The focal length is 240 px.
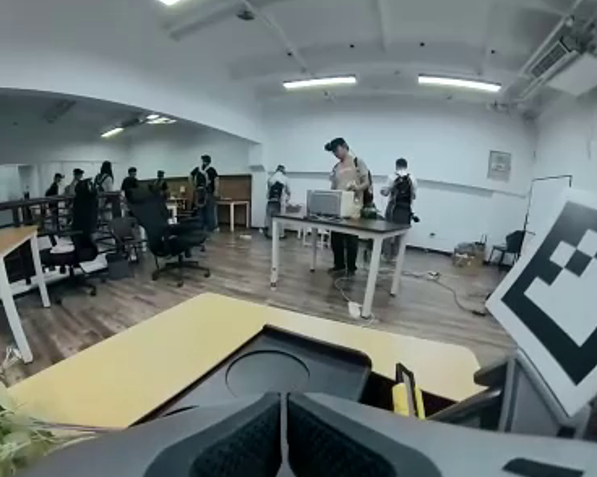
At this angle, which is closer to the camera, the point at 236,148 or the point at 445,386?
the point at 445,386

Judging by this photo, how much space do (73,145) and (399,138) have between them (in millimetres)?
7343

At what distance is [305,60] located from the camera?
3.888 meters

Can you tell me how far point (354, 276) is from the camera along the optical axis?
2972 millimetres

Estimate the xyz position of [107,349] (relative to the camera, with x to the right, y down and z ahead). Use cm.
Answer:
(-29.7, 16.5, 29.3)

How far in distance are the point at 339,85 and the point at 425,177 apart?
2405mm

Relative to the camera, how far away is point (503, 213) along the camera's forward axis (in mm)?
4110

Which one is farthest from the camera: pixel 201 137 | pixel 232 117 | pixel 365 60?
pixel 201 137

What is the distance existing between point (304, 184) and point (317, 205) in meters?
3.233

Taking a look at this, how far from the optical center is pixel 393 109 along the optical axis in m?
4.569

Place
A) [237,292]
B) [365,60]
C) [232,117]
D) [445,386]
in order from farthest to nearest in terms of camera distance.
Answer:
[232,117], [365,60], [237,292], [445,386]

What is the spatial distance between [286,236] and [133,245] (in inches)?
124.35

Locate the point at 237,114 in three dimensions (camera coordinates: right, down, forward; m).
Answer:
(-1.168, -2.500, 4.654)

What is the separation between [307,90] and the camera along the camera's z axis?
4818 millimetres

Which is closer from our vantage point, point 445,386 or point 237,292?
point 445,386

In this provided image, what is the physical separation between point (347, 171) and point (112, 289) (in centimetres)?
284.1

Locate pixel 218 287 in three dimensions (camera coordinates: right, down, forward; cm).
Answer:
(-79.7, 48.2, 231.8)

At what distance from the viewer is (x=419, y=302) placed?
230.2 cm

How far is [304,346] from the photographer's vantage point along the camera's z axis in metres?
0.247

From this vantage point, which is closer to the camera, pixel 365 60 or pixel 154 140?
pixel 365 60

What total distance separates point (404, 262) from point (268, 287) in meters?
2.494

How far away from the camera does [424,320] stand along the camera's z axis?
193.1 centimetres

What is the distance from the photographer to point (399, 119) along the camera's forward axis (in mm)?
4554
